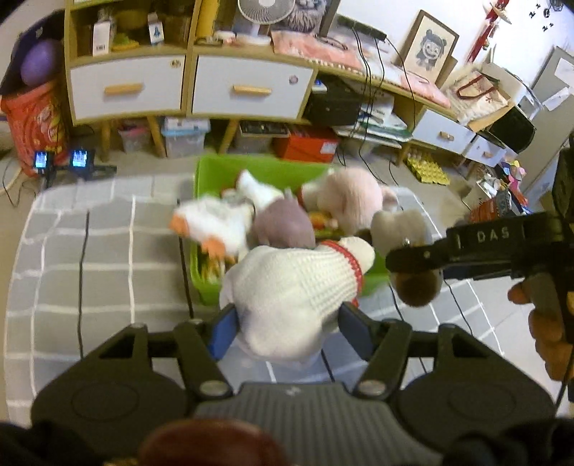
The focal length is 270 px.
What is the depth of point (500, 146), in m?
1.23
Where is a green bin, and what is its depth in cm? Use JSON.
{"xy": [229, 169], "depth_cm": 37.7}
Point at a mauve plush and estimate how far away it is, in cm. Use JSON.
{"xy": [287, 223], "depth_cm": 26.5}
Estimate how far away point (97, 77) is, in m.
0.49
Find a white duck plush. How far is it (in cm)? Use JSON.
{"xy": [212, 222], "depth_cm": 24.4}
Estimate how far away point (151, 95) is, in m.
0.62
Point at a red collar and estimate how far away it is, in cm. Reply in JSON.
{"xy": [353, 263], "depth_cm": 15.8}
